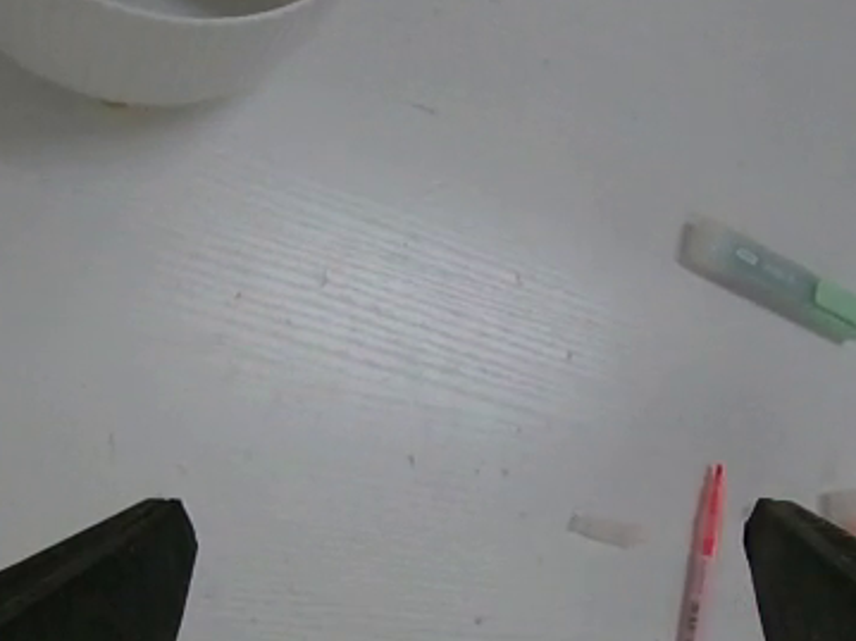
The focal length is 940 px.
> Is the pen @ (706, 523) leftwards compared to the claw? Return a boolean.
false
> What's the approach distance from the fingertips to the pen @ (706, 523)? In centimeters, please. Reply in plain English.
Along the gripper's pointing direction, the pen @ (706, 523) lies ahead of the fingertips by 16.2 centimeters.
